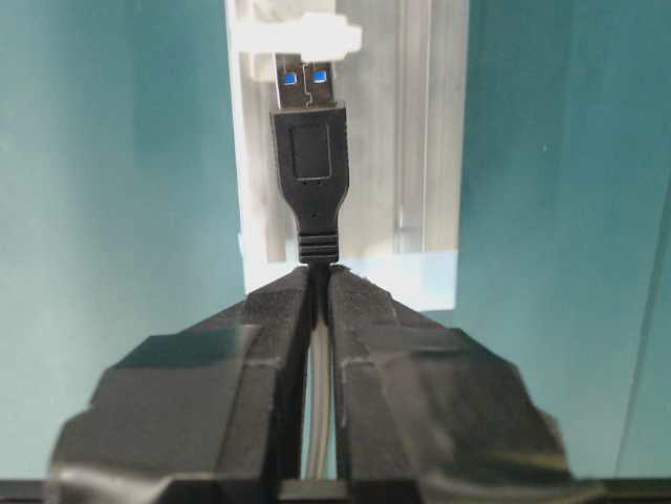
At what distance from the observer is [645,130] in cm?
21.4

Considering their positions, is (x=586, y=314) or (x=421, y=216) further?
(x=586, y=314)

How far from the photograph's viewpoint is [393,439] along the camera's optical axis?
2.73 inches

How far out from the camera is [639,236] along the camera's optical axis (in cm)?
22.8

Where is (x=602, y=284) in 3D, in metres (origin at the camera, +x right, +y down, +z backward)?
(0.092, 0.007, -0.232)

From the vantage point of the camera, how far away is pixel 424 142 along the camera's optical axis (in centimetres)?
19.0

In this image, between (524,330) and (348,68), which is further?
(524,330)

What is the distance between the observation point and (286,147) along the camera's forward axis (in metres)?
0.150

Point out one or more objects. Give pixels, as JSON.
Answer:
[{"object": "USB cable", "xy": [317, 201]}]

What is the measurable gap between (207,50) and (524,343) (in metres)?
0.141

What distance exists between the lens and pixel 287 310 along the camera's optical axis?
0.116 m

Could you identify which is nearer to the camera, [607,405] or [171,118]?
[171,118]

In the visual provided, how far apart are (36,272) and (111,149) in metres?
0.044

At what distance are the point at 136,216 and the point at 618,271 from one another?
15.8 centimetres

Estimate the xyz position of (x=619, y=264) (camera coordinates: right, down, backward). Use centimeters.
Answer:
(9.7, 0.0, -23.0)

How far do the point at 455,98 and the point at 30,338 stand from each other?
0.471 feet

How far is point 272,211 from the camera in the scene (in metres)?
0.188

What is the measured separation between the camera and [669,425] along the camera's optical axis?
0.260 m
